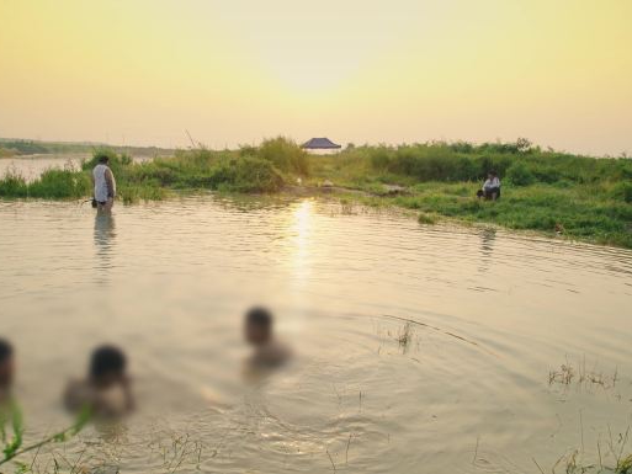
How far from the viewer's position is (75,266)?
9.43 metres

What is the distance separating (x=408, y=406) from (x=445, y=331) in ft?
7.74

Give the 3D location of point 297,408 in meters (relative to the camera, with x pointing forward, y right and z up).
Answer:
(4.77, -0.16, -1.45)

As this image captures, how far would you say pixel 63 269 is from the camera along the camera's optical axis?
9201 mm

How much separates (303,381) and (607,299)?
6.30 metres

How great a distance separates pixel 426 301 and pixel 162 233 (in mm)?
7188

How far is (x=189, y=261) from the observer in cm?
1034

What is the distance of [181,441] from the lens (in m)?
4.07

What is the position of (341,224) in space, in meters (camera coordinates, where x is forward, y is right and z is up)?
(16.50, 0.74, 0.36)

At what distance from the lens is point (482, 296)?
9077 millimetres

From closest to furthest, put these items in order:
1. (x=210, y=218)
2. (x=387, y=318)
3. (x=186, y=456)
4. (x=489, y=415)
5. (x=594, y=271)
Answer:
(x=186, y=456) → (x=489, y=415) → (x=387, y=318) → (x=594, y=271) → (x=210, y=218)

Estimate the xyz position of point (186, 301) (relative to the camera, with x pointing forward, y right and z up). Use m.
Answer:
(7.77, -1.80, -0.89)

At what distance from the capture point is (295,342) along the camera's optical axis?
21.1 ft

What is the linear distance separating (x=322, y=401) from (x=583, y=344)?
3.90 m

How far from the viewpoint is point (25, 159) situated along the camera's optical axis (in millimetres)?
64148

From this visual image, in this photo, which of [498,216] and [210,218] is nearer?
[210,218]

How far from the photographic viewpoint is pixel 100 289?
808cm

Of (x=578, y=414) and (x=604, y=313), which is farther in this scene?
(x=604, y=313)

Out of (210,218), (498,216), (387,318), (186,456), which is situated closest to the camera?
(186,456)

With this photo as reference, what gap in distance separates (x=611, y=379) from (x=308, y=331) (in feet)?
10.7

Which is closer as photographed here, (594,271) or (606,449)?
(606,449)

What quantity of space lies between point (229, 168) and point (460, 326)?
22535 millimetres

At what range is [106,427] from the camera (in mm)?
4151
